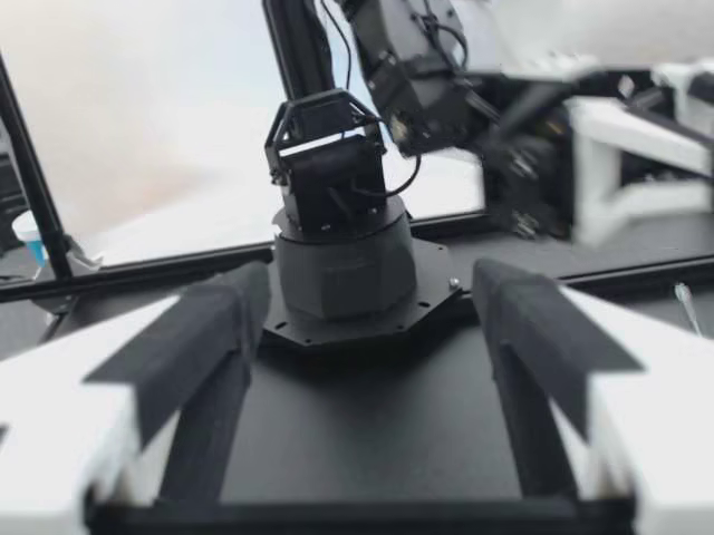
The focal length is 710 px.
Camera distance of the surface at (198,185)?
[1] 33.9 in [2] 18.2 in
1
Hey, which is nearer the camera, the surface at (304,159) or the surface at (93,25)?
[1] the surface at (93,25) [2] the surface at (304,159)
2
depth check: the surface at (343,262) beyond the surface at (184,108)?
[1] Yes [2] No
2
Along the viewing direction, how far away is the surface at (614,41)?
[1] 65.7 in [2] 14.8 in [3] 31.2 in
3
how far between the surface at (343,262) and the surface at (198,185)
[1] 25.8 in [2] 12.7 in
2
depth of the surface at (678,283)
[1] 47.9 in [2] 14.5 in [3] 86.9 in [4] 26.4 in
4
